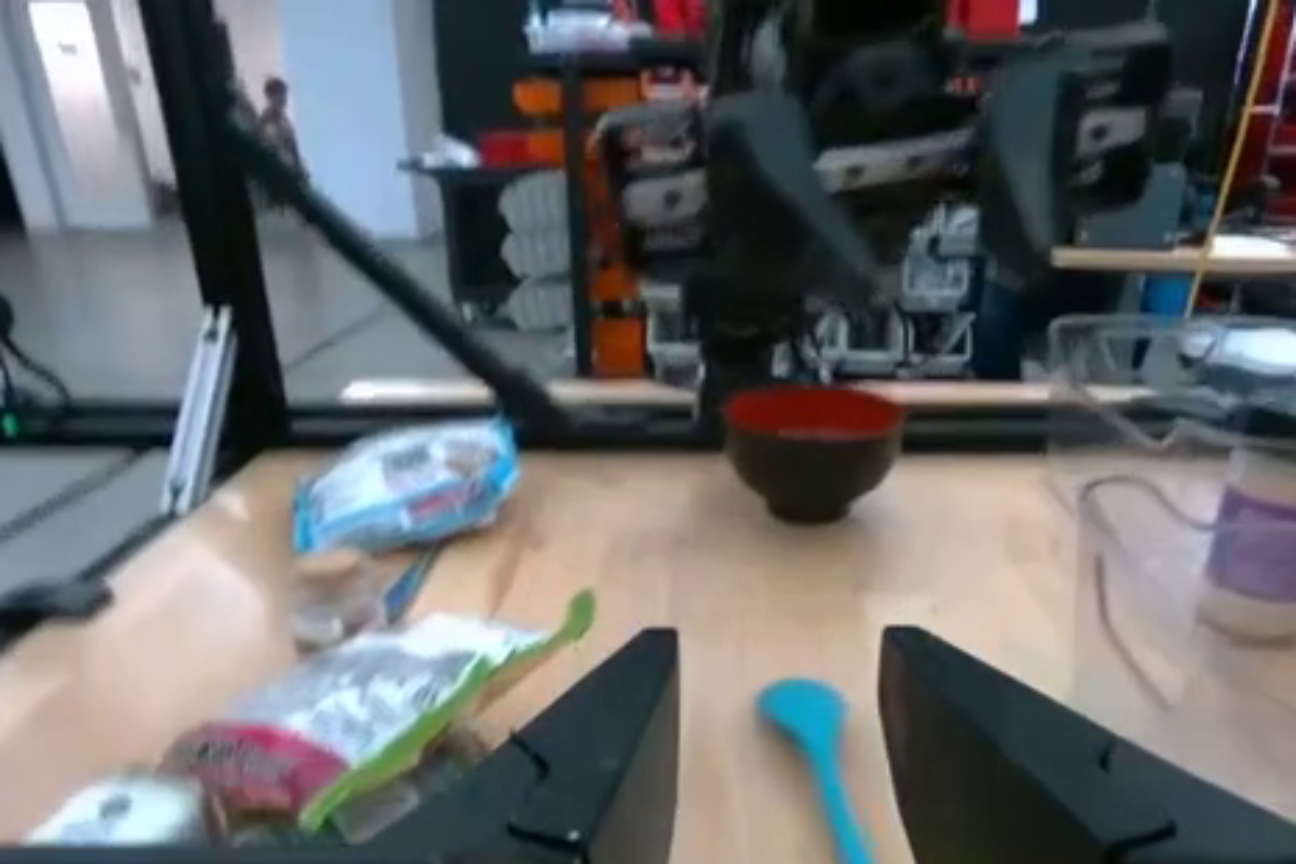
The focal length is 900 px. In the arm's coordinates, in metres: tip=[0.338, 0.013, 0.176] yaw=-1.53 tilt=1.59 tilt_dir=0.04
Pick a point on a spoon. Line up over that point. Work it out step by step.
Spoon: at (801, 700)
Going straight down, the gripper lands: below the image
Offset right in the image ≈ 0.034 m
Offset up in the image ≈ 0.230 m
Image right, in the arm's axes = (cos(yaw), sin(yaw)) = (cos(-1.53), sin(-1.53)) = (0.041, -0.999)
Image up, in the arm's axes = (-sin(yaw), cos(yaw)) = (0.999, 0.041)
Move = offset right × image right + offset up × image up = 0.034 × (0.041, -0.999) + 0.230 × (0.999, 0.041) = (0.231, -0.025) m
Goal = tip + move = (0.338, 0.013) + (0.231, -0.025) = (0.569, -0.012) m
Length of the move = √(0.231² + (-0.025)²) = 0.232 m
Lined up before moving (within 0.02 m)? 0.232 ≥ 0.02, so no
